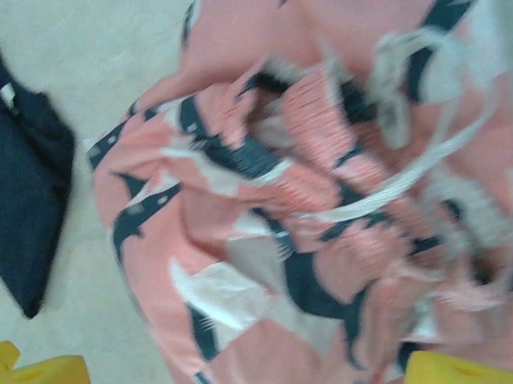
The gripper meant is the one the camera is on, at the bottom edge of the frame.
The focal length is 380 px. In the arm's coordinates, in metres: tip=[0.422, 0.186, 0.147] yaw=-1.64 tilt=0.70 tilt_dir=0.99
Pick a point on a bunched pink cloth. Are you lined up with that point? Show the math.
Bunched pink cloth: at (321, 241)
Spot straight below the gripper: (377, 281)
Gap right in the picture ≈ -0.032 m
Gap up in the picture ≈ 0.015 m
Picture right, in the arm's axes = (cos(yaw), sin(yaw)) = (cos(-1.64), sin(-1.64)) = (-0.069, -0.998)
Picture up, in the arm's axes = (-sin(yaw), cos(yaw)) = (0.998, -0.069)
Move = gap right × picture right + gap up × picture up = -0.032 × (-0.069, -0.998) + 0.015 × (0.998, -0.069) = (0.017, 0.031) m
Goal = tip + move = (0.422, 0.186) + (0.017, 0.031) = (0.439, 0.217) m
Distance to move = √(0.017² + 0.031²) = 0.035 m
Lined up (within 0.02 m)? 0.035 ≥ 0.02, so no
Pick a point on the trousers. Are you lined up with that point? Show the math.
Trousers: at (9, 173)
Spot straight below the gripper: (377, 281)
Gap right in the picture ≈ -0.405 m
Gap up in the picture ≈ 0.059 m
Picture right, in the arm's axes = (cos(yaw), sin(yaw)) = (cos(-1.64), sin(-1.64)) = (-0.069, -0.998)
Picture up, in the arm's axes = (-sin(yaw), cos(yaw)) = (0.998, -0.069)
Move = gap right × picture right + gap up × picture up = -0.405 × (-0.069, -0.998) + 0.059 × (0.998, -0.069) = (0.087, 0.400) m
Goal = tip + move = (0.422, 0.186) + (0.087, 0.400) = (0.509, 0.586) m
Distance to move = √(0.087² + 0.400²) = 0.409 m
Lined up (within 0.02 m)? 0.409 ≥ 0.02, so no
